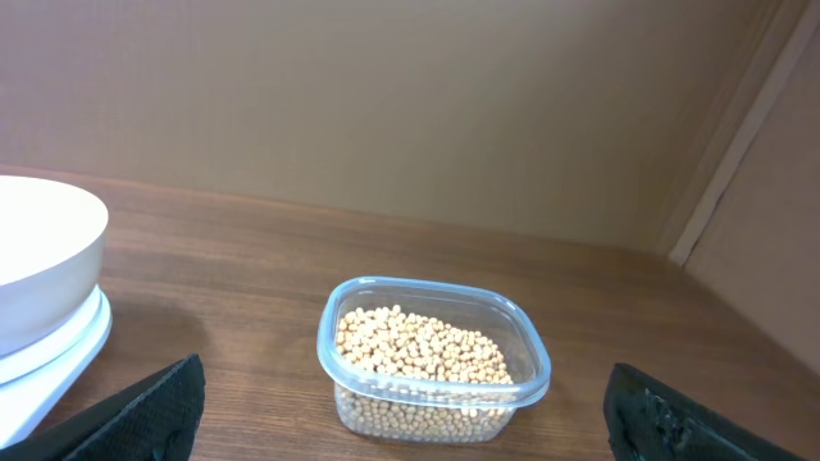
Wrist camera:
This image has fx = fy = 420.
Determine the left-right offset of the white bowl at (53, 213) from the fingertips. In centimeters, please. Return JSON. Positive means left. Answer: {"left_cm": 27.9}
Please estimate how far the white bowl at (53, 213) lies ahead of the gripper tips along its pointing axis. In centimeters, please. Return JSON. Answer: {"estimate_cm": 22.5}
